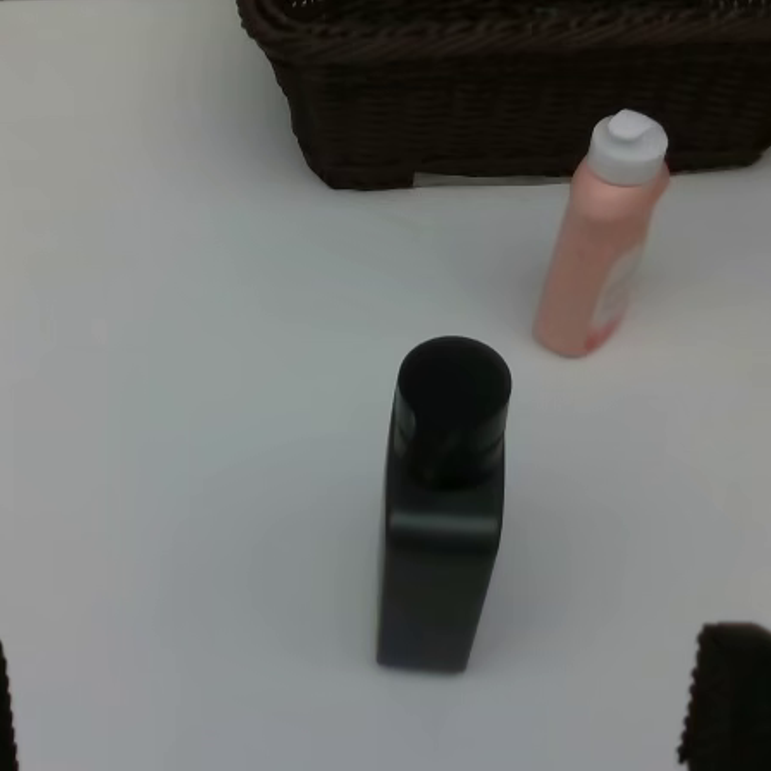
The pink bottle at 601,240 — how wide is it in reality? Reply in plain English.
Measured across, the pink bottle at 601,240 comes to 3.3 centimetres.
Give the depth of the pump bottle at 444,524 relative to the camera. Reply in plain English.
From where the picture was taken, the pump bottle at 444,524 is about 29.3 centimetres away.
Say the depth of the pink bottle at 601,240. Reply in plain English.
The pink bottle at 601,240 has a depth from the camera of 40.3 centimetres.
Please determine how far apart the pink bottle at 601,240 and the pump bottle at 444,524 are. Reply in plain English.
A string stretched from the pink bottle at 601,240 to the pump bottle at 444,524 would measure 16.4 centimetres.
